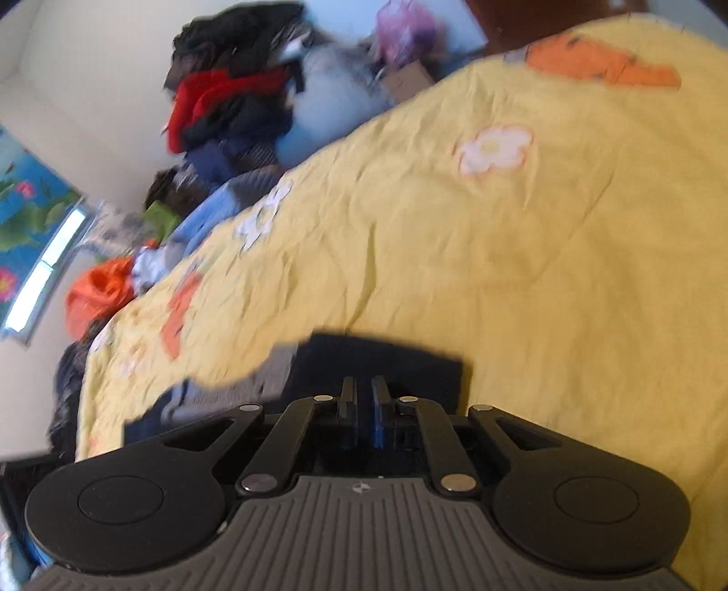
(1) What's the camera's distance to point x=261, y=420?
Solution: about 0.088 m
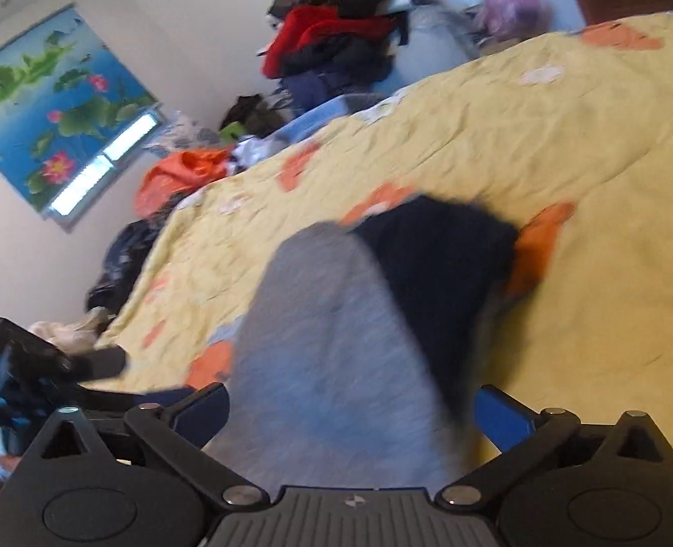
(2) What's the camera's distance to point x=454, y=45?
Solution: about 1.442 m
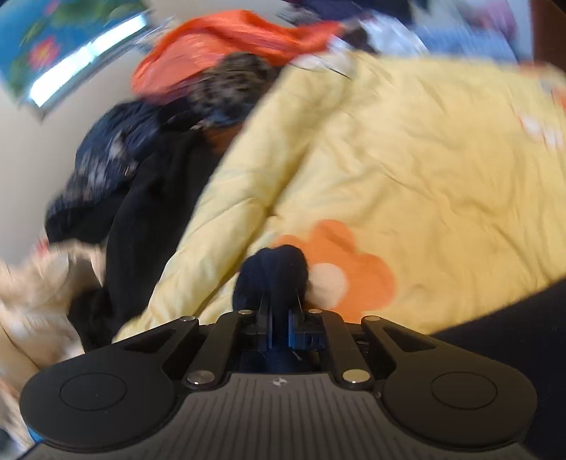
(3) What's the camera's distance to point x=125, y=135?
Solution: about 0.427 m
